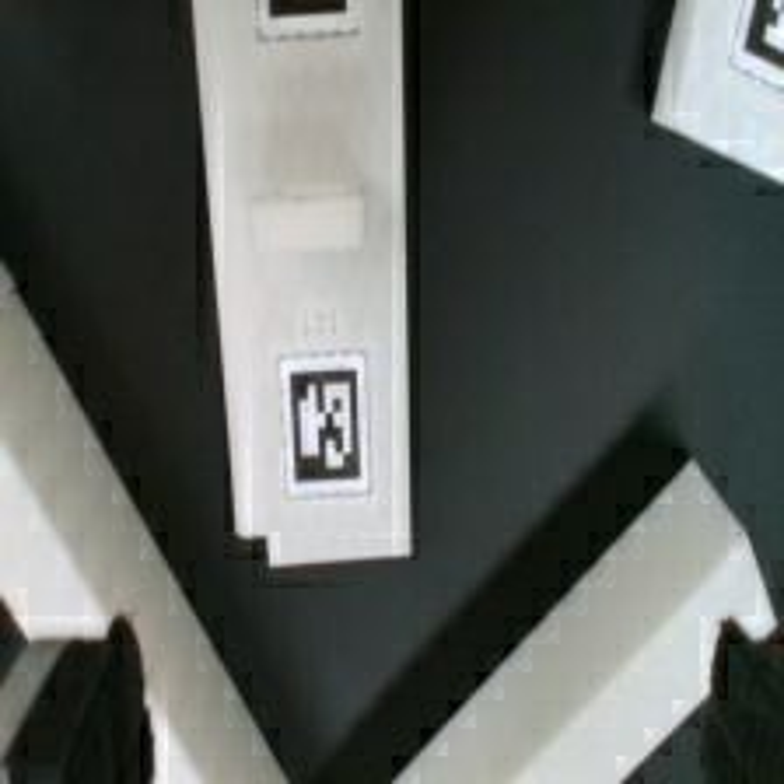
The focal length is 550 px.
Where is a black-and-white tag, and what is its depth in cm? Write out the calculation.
Location: (323, 397)
Endpoints: (286, 426), (367, 424)
Size in pixels = √((367 - 286)² + (426 - 424)²) = 81 px
Actual size ≈ 2.4 cm
Distance = focal length × actual size / size in pixels = 550 × 2.4 / 81 = 16.3 cm
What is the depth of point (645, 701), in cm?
16.4
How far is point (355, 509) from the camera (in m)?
0.167
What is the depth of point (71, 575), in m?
0.157
